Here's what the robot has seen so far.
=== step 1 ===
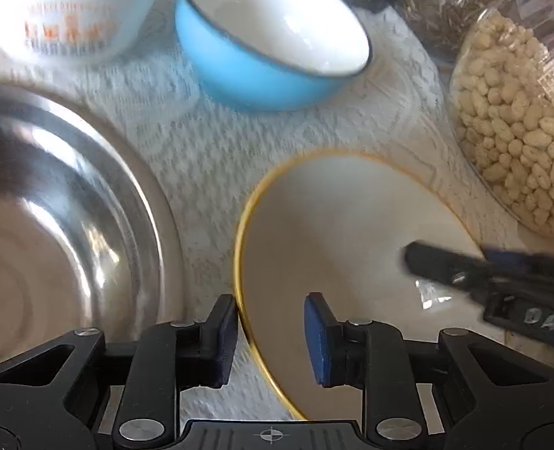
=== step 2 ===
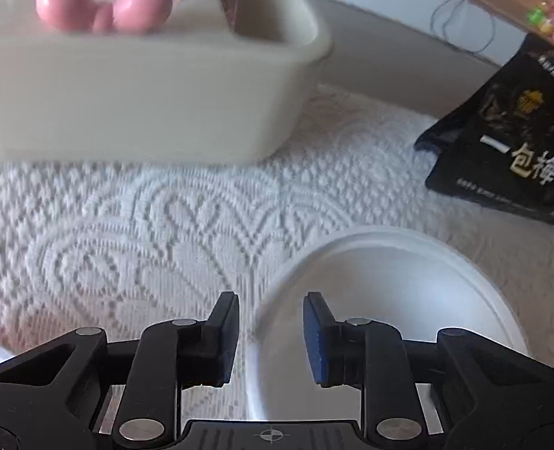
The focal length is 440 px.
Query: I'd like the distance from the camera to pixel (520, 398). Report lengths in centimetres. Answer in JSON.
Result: {"value_cm": 6.5}
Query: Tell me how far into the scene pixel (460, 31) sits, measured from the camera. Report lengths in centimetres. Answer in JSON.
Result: {"value_cm": 155.8}
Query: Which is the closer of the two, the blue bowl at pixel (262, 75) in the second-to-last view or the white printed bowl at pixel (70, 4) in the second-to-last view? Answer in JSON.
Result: {"value": "white printed bowl"}
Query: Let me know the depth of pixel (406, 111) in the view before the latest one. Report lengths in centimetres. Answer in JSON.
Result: {"value_cm": 39.4}
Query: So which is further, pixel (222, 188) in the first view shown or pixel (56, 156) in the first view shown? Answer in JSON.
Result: {"value": "pixel (222, 188) in the first view shown"}
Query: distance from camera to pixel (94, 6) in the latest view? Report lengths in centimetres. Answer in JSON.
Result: {"value_cm": 17.1}
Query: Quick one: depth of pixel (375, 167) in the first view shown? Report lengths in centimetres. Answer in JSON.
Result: {"value_cm": 20.6}
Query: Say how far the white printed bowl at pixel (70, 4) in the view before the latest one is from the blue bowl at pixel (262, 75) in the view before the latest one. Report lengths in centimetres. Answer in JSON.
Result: {"value_cm": 11.7}
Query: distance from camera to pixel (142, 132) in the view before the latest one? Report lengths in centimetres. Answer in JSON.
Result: {"value_cm": 25.6}
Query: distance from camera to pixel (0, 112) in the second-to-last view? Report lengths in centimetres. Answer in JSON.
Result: {"value_cm": 16.0}
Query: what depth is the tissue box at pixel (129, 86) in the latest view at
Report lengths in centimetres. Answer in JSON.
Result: {"value_cm": 20.8}
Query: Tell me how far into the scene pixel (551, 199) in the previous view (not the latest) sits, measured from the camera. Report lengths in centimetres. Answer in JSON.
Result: {"value_cm": 34.2}
